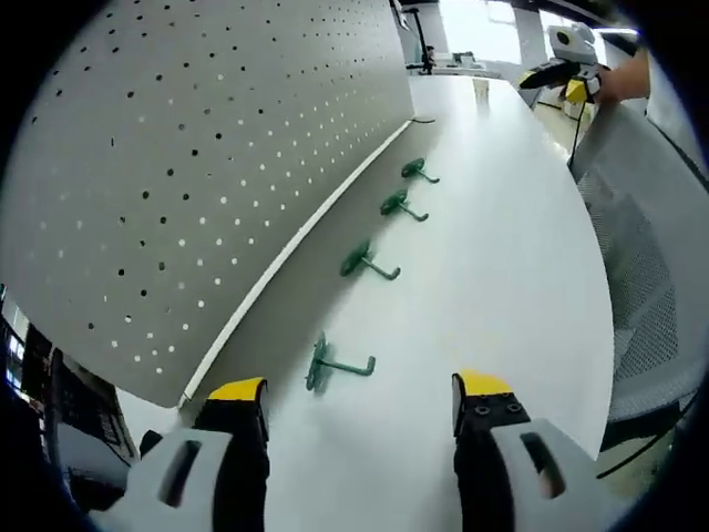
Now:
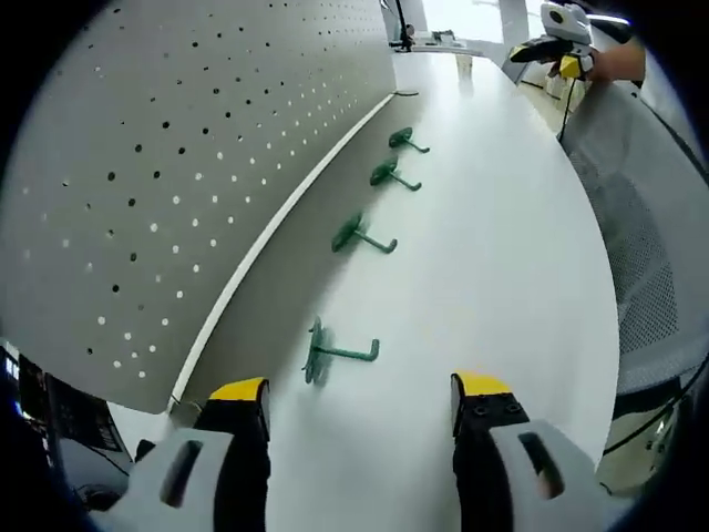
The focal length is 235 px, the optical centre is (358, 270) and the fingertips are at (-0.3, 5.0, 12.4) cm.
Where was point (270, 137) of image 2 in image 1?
[290, 166]
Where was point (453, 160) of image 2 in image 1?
[463, 189]
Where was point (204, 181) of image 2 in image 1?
[228, 203]
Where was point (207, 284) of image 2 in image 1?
[227, 296]
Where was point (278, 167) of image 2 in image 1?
[296, 195]
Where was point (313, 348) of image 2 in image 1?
[316, 360]
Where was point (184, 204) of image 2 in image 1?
[209, 223]
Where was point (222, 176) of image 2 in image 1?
[243, 200]
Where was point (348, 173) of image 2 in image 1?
[359, 203]
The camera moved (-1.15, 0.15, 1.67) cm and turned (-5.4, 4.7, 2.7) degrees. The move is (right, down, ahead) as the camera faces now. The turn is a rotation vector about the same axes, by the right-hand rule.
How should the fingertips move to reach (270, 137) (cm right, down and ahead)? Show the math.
In image 1: (290, 166)
Lens distortion: too large to triangulate
Estimated depth ≈ 19.1 cm
Right of the camera ≈ -8.5 cm
Down from the camera ≈ -12.9 cm
From the fingertips = (right, down, depth) − fingertips = (-8.5, -12.9, 19.1) − (-0.3, 5.0, 12.4) = (-8.2, -17.9, 6.7) cm
Would closing now pinch that exact spot? no
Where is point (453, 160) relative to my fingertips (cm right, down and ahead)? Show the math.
In image 1: (463, 189)
Lens distortion: too large to triangulate
Estimated depth ≈ 24.4 cm
Right of the camera ≈ 11.5 cm
Down from the camera ≈ -13.3 cm
From the fingertips = (right, down, depth) − fingertips = (11.5, -13.3, 24.4) − (-0.3, 5.0, 12.4) = (11.8, -18.3, 12.0) cm
Would closing now pinch that exact spot? no
